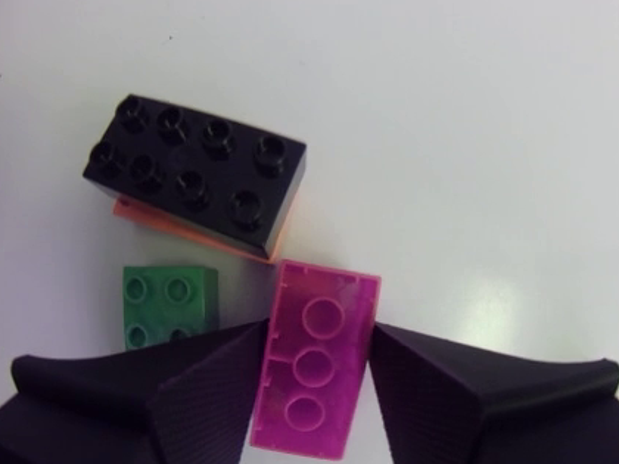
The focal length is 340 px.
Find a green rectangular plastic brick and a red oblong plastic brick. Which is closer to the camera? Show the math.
Green rectangular plastic brick: pixel (170, 293), depth: about 10.1 cm
Red oblong plastic brick: pixel (311, 367), depth: about 12.5 cm
Compare the depths: 10.1 < 12.5
Answer: green rectangular plastic brick
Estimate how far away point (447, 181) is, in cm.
13.0
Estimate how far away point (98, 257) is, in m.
0.120
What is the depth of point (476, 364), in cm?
7.5
